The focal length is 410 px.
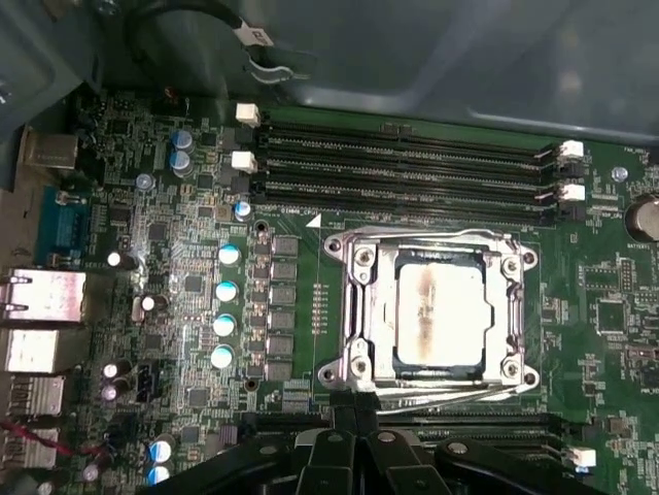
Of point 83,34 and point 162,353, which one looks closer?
point 83,34

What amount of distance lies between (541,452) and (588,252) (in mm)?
99

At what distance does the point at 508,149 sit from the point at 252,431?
17.2 cm

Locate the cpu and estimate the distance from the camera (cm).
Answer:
(438, 312), 17.8 cm

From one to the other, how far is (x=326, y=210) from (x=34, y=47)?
11.5 centimetres

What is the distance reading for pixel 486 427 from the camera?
0.597 ft

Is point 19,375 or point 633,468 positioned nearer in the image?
point 19,375

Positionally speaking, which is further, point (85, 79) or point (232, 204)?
point (232, 204)

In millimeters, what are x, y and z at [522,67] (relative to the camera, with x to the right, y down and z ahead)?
(73, -70, 153)

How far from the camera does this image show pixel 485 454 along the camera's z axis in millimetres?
105

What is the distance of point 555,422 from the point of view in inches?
7.12

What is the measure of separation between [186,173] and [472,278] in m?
0.13

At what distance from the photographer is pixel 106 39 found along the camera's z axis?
14.0cm

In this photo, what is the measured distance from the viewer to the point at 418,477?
0.09 meters

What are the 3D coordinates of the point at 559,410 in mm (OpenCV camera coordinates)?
(109, 75, 191)

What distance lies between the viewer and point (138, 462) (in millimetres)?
162

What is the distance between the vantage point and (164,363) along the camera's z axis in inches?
6.59

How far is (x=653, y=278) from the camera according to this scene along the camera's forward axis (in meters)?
0.21
